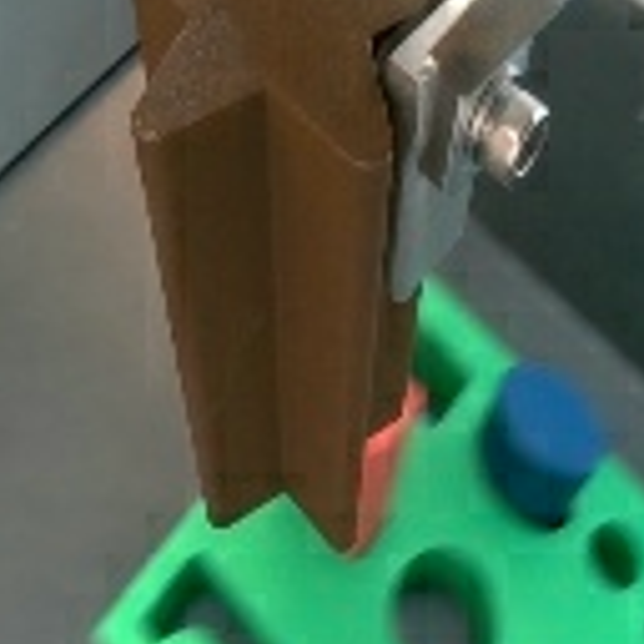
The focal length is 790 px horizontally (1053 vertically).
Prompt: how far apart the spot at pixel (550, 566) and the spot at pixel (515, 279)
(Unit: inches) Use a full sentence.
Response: From the spot at pixel (550, 566) to the spot at pixel (515, 279) it is 6.6 in.

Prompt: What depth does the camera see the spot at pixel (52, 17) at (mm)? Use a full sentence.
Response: The estimated depth of the spot at pixel (52, 17) from the camera is 537 mm.

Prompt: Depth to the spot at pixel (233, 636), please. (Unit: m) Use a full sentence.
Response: Looking through the camera, the spot at pixel (233, 636) is about 0.415 m away.

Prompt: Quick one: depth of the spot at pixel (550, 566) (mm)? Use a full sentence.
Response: Along the camera's viewing axis, the spot at pixel (550, 566) is 394 mm out.

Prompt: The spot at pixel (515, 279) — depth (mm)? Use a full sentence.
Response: Along the camera's viewing axis, the spot at pixel (515, 279) is 519 mm out.

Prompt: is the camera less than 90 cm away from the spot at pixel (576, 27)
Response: Yes.

